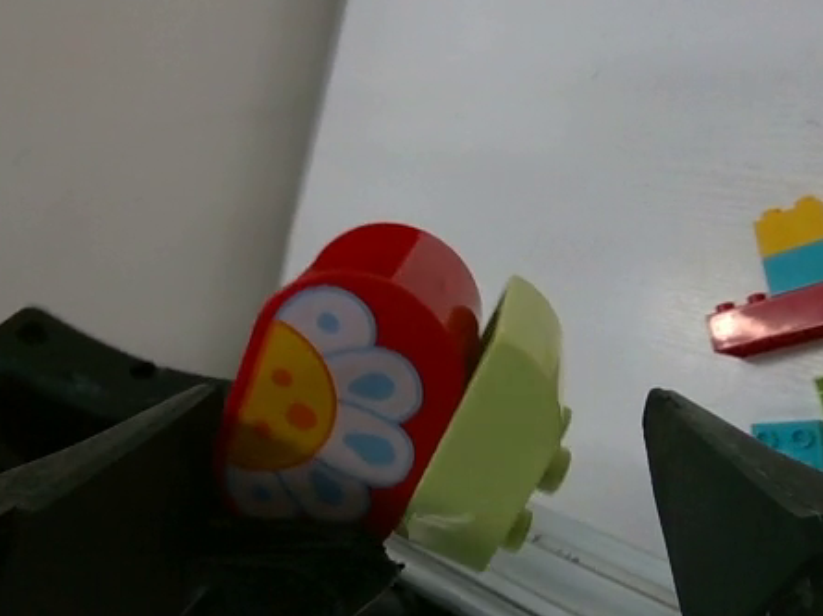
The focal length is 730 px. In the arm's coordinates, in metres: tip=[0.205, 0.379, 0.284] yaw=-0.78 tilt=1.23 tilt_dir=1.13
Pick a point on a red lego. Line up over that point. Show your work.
Red lego: at (818, 311)
Spot straight below the gripper: (433, 407)
Error right in the picture: about 0.004 m
Error up in the picture: about 0.059 m
Picture right, in the arm's axes = (cos(yaw), sin(yaw)) = (cos(-0.78), sin(-0.78)) = (0.711, -0.703)
Picture up, in the arm's axes = (-sin(yaw), cos(yaw)) = (0.703, 0.711)
Move = error right * picture right + error up * picture up = 0.004 * (0.711, -0.703) + 0.059 * (0.703, 0.711) = (0.044, 0.039) m
New position = tip + move = (0.205, 0.379) + (0.044, 0.039) = (0.249, 0.418) m
Distance to move = sqrt(0.044^2 + 0.039^2) = 0.059 m
Already lined up (within 0.02 m)? 0.059 >= 0.02, so no
